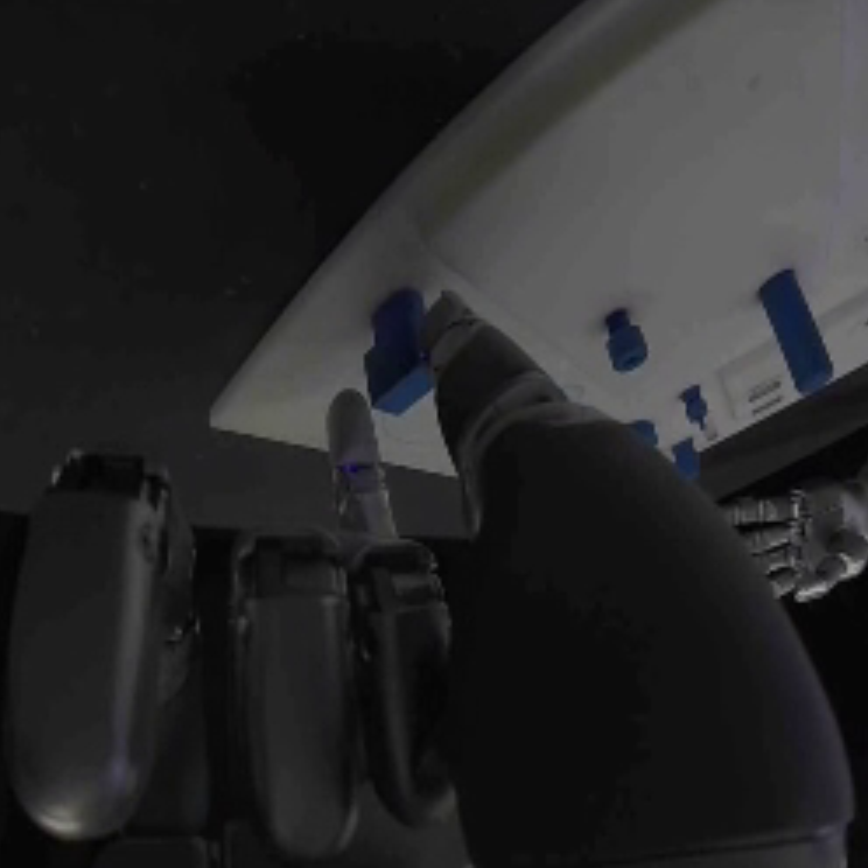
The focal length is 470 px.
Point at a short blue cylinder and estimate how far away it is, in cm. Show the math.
Pixel: (782, 295)
Endpoints: (774, 277), (818, 388)
Span in the image = sqrt((818 - 774)**2 + (388 - 277)**2) = 119 px
Real span ~ 3.7 cm
Depth = focal length * real span / span in the image = 470 * 3.7 / 119 = 14.6 cm
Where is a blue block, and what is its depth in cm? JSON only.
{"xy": [397, 372], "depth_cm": 13.1}
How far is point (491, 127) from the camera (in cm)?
9.5
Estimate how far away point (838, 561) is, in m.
0.373
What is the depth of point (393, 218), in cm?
11.3
